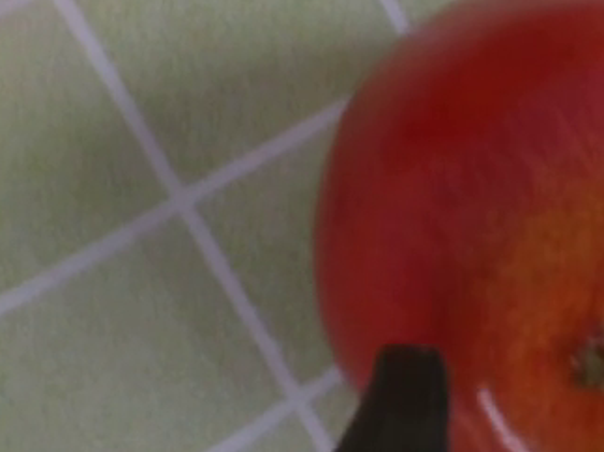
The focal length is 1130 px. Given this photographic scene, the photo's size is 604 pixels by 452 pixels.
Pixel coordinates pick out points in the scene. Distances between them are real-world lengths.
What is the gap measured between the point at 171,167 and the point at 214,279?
2.0 cm

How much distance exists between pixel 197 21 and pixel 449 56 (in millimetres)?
57

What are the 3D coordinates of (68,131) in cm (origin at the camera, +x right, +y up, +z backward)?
(-3.7, 1.5, -18.2)

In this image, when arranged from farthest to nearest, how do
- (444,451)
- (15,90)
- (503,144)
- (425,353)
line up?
(15,90), (503,144), (425,353), (444,451)

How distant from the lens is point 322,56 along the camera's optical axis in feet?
0.623

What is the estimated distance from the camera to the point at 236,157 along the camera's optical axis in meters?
0.188

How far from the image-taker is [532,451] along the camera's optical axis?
0.133 metres

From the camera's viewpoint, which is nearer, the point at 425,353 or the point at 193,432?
the point at 425,353

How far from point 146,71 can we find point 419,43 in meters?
0.052

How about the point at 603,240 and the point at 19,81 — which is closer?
the point at 603,240

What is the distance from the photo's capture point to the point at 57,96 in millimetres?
181

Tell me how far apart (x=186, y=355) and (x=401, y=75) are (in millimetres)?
67

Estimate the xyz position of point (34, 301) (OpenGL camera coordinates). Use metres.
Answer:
(-0.042, -0.012, -0.183)

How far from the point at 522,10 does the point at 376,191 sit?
0.030 metres

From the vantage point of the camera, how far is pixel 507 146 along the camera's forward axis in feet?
0.427

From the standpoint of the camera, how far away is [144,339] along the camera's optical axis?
0.188 metres

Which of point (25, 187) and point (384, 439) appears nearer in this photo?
point (384, 439)

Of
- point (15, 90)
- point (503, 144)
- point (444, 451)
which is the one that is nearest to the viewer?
point (444, 451)

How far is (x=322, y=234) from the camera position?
155 mm

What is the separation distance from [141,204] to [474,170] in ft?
0.233

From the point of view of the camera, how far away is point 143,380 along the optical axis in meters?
0.189

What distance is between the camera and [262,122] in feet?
0.619

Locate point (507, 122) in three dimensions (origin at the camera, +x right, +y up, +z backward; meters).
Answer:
(0.024, 0.012, -0.131)
